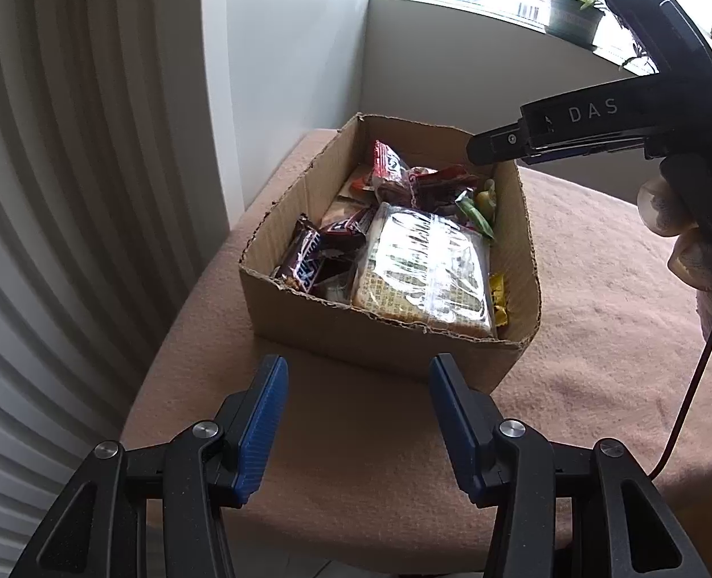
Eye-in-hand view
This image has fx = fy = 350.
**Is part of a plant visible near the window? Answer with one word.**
Yes

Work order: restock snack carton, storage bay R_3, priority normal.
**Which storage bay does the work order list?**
Bay R_3

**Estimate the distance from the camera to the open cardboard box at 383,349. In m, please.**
Approximately 0.181 m.

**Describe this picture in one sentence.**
An open cardboard box of packaged snacks sits on a surface covered with pinkish cloth, with dark gripper jaws in front and a hand holding a black device marked DAS at the right.

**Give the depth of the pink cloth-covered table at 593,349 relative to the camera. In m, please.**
Approximately 0.228 m.

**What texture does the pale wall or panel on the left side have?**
Wavy vertical ridges

